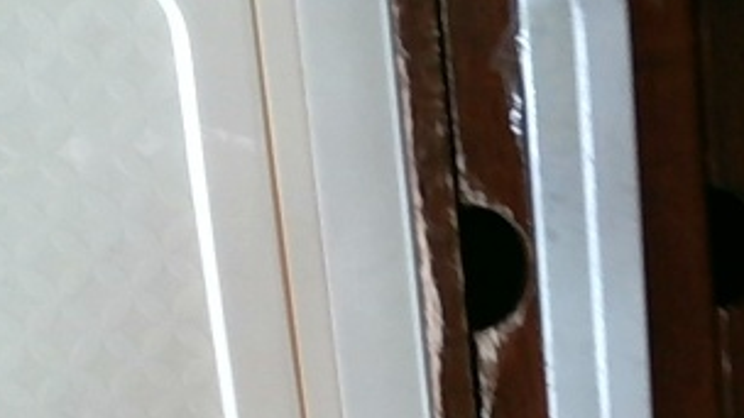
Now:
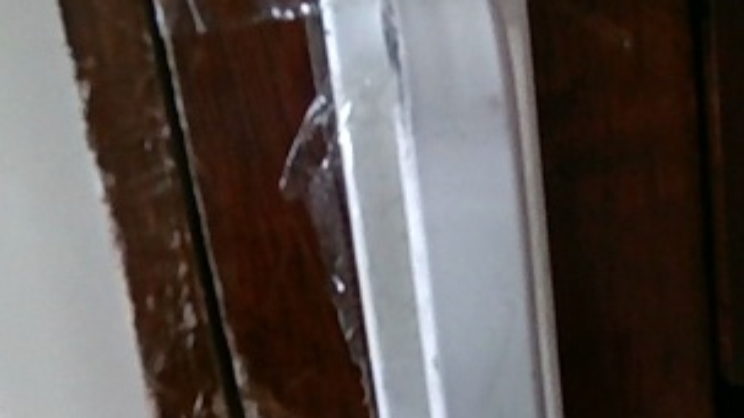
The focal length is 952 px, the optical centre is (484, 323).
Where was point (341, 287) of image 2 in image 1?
[517, 117]
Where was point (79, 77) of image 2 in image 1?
[398, 2]
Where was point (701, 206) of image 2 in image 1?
[697, 88]
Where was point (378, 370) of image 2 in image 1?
[534, 161]
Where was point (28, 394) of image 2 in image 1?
[341, 177]
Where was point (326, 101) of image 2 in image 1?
[515, 23]
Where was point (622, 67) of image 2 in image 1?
[658, 14]
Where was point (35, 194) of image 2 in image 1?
[360, 66]
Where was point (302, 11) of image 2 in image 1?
out of view
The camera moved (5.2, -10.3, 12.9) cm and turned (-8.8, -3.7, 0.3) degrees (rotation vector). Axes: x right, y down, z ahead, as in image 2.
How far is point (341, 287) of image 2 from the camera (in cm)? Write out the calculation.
Same point in image 1: (517, 117)
Lens distortion: small
Corrected for the turn = (517, 117) rotated by (8.8, 3.7, -0.3) degrees = (580, -44)
Disparity in y = -44 - 287 = -331 px
Pixels from centre = -44 - 323 = -367 px
Depth = (focal length * move down - pixels from centre * move ahead) / disparity = (952 * (-10.3) - (-367) * 12.9) / (-331) = (-9805.6 - (-4734.3)) / (-331) = -5071.3 / (-331) = 15.3 cm
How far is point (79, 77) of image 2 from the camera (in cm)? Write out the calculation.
Same point in image 1: (398, 2)
Lens distortion: small
Corrected for the turn = (398, 2) rotated by (8.8, 3.7, -0.3) degrees = (454, -169)
Disparity in x = 454 - 79 = 375 px
Pixels from centre = 454 - 484 = -30 px
Depth = (focal length * move right - pixels from centre * move ahead) / disparity = (952 * 5.2 - (-30) * 12.9) / 375 = (4950.4 - (-387)) / 375 = 5337.4 / 375 = 14.2 cm
